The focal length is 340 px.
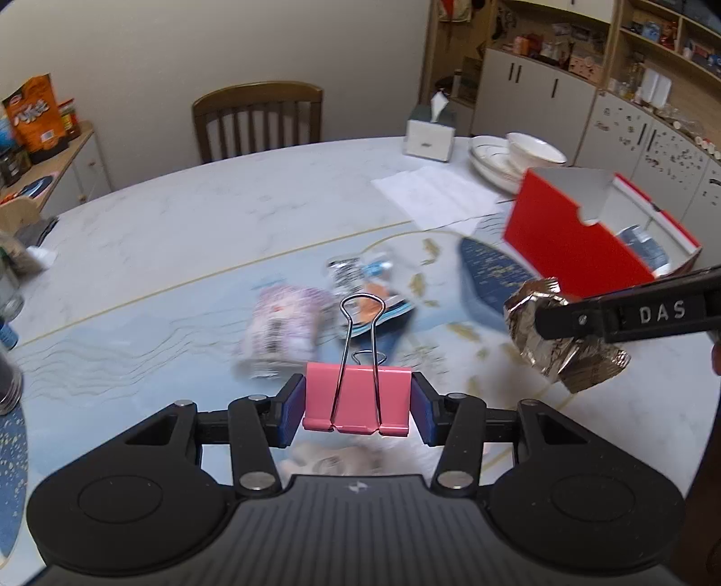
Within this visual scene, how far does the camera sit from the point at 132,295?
0.312 metres

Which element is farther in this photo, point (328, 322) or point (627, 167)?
point (627, 167)

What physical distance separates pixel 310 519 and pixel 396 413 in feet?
0.314

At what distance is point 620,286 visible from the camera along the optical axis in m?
0.268

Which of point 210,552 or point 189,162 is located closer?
point 210,552

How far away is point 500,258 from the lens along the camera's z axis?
0.395 m

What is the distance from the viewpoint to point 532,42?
173.7 centimetres

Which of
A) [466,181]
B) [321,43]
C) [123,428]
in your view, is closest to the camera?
[123,428]

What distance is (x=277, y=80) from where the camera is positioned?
3.221 feet

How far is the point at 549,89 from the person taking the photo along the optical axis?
5.409ft

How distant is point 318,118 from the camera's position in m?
1.042

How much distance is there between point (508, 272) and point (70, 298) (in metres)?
0.536

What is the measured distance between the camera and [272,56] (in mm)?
908

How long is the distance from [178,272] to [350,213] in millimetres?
229

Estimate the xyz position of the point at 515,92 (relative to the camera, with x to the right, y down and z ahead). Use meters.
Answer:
(1.149, -1.504, 1.900)

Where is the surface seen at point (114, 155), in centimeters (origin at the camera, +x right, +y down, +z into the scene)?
(-84.0, -50.1, 86.6)

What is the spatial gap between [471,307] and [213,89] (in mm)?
1093

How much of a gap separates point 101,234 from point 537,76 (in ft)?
8.258

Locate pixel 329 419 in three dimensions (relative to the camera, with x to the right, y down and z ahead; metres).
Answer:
(-0.012, 0.053, 0.142)

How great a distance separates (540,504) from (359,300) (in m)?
0.268

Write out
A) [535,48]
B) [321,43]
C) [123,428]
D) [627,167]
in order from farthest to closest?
[535,48]
[627,167]
[321,43]
[123,428]

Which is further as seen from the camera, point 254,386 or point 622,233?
point 622,233

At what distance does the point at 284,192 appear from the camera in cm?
46.3
